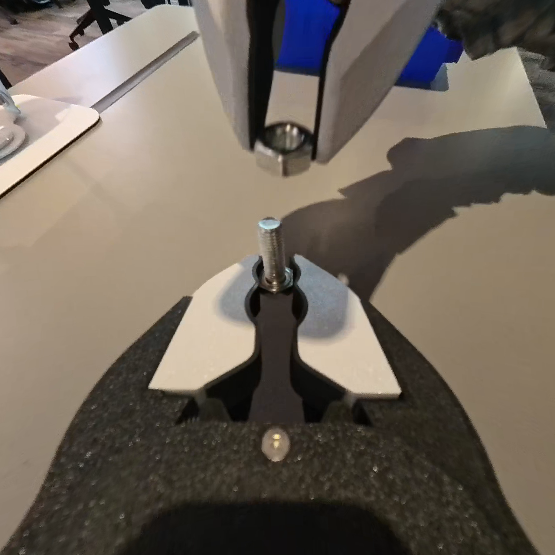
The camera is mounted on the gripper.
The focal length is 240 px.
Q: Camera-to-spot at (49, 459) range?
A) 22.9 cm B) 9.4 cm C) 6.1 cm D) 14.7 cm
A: D
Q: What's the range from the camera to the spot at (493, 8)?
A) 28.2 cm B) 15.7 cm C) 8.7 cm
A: B
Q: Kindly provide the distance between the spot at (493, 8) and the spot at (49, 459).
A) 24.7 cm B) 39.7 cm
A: B
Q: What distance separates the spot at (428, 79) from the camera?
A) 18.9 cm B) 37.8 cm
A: B
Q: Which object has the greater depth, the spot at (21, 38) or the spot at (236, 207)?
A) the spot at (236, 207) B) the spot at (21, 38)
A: B
